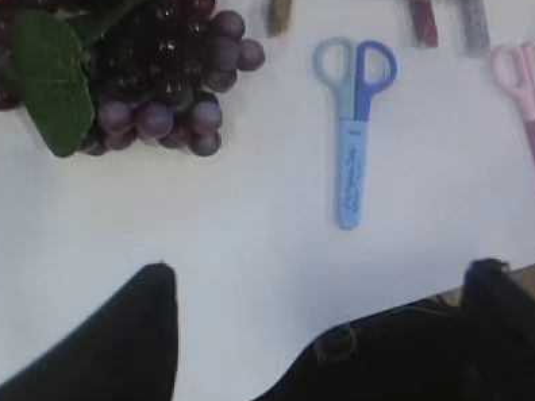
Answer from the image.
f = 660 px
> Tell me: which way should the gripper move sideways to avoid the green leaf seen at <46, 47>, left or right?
right
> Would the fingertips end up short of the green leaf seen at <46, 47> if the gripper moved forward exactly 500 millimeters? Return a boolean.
False
